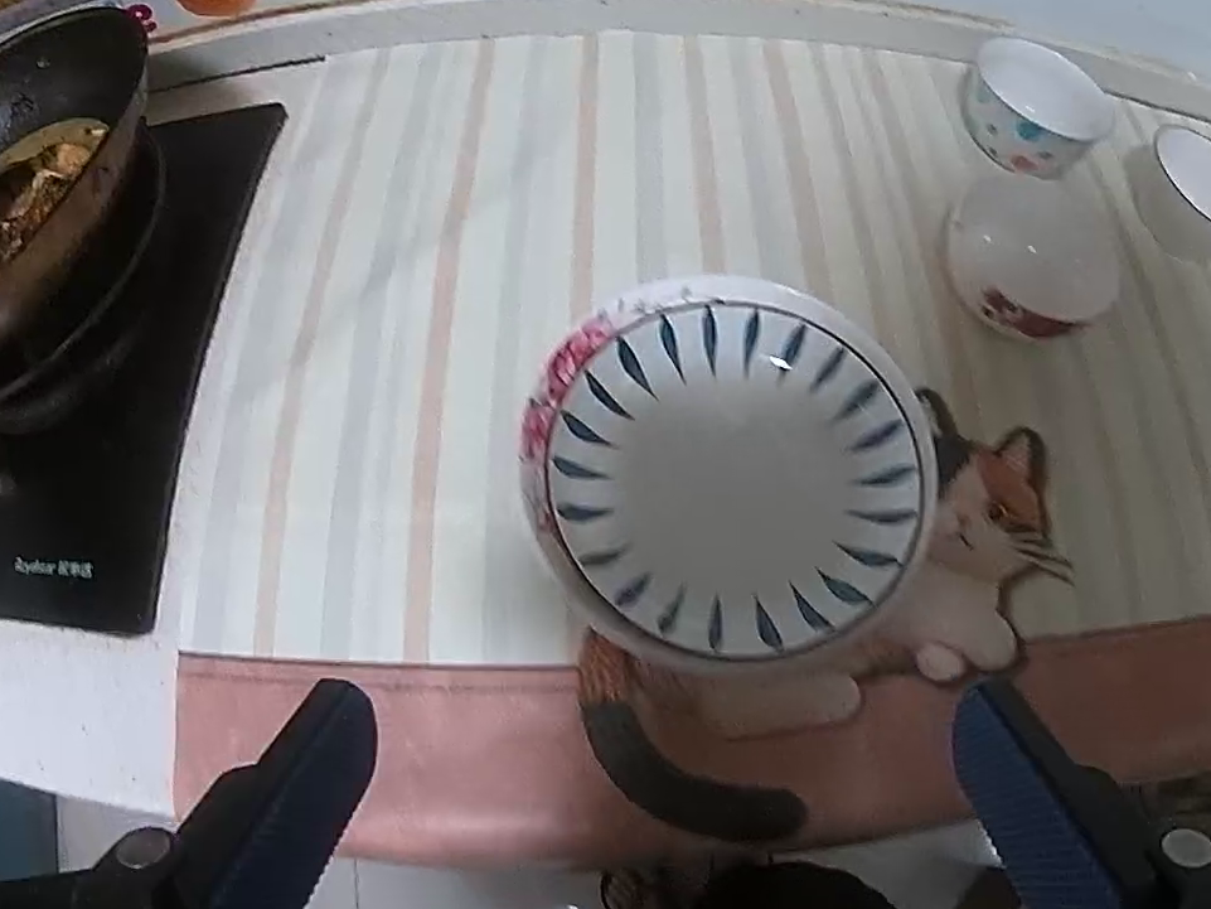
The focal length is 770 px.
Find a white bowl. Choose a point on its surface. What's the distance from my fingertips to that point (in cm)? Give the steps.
Where the fingertips would meet: pixel (659, 664), depth: about 13.1 cm
White bowl: pixel (728, 457), depth: about 38.4 cm
Ahead = object depth - fingertip depth = 38.4 - 13.1 = 25.3 cm
Right of the fingertips: about 3.5 cm
Down from the fingertips: about -3.9 cm
Total distance = sqrt(ahead^2 + right^2 + down^2) = sqrt(25.3^2 + 3.5^2 + (-3.9)^2) = 25.8 cm
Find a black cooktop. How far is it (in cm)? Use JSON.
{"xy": [8, 502], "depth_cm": 35.9}
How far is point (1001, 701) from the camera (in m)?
0.10
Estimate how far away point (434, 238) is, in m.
0.45
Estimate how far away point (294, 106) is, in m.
0.50
